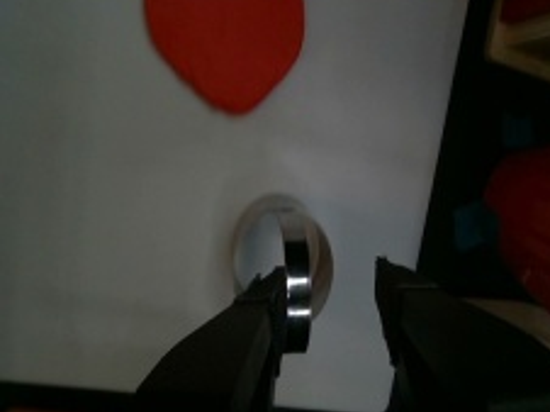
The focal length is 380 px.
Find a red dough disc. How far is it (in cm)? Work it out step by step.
Pixel: (227, 15)
Edges: (147, 19), (302, 19)
Size in the image = 302 − 147 = 155 px
Actual size ≈ 9.0 cm
Distance from the camera = focal length × actual size / size in the image = 380 × 9.0 / 155 = 22.1 cm
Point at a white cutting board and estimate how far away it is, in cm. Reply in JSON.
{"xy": [147, 218], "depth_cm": 23.1}
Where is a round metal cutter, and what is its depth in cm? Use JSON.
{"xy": [273, 249], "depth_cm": 25.0}
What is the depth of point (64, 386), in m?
0.23
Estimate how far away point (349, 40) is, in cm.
24.3
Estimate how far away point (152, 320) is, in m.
0.24
